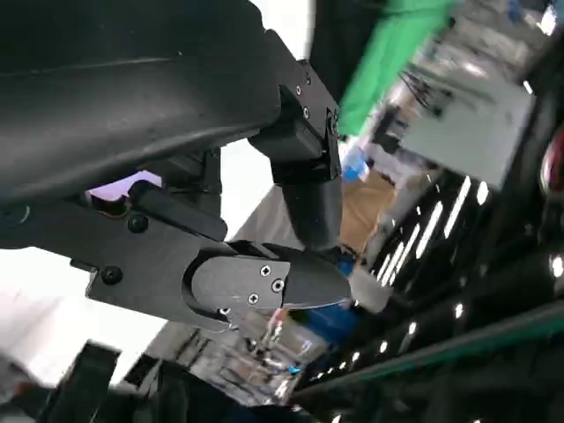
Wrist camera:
**Question:** Tell me if the spot at pixel x=447, y=309 is beyond 300 in from the camera.
A) Yes
B) No
**Answer:** B

**Question:** how far away is the spot at pixel x=234, y=214 from the camera in this shot
A) 44.1 in
B) 28.6 in
**Answer:** B

**Question:** From this vantage point, how far off is the spot at pixel x=281, y=28?
A) 39.6 in
B) 27.2 in
C) 12.8 in
D) 18.6 in
**Answer:** D

**Question:** Going by depth from the camera, is the spot at pixel x=533, y=224 the nearer one relative to the spot at pixel x=359, y=19?
A) No
B) Yes
**Answer:** A

